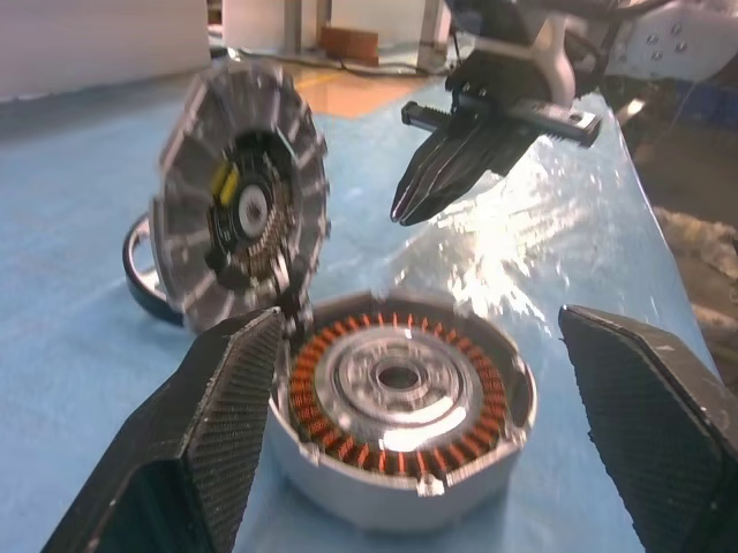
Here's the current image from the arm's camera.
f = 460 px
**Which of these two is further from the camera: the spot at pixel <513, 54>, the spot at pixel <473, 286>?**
the spot at pixel <473, 286>

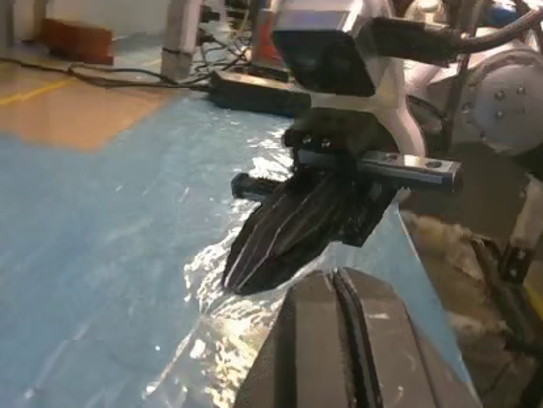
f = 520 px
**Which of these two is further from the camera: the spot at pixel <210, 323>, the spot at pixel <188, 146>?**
the spot at pixel <188, 146>

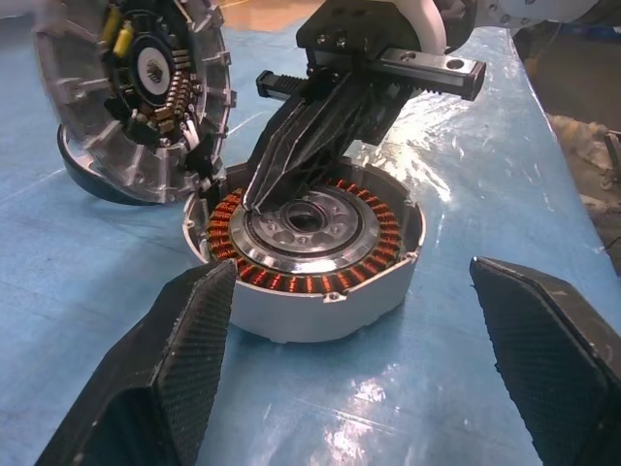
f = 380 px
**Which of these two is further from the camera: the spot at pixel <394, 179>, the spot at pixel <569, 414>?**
the spot at pixel <394, 179>

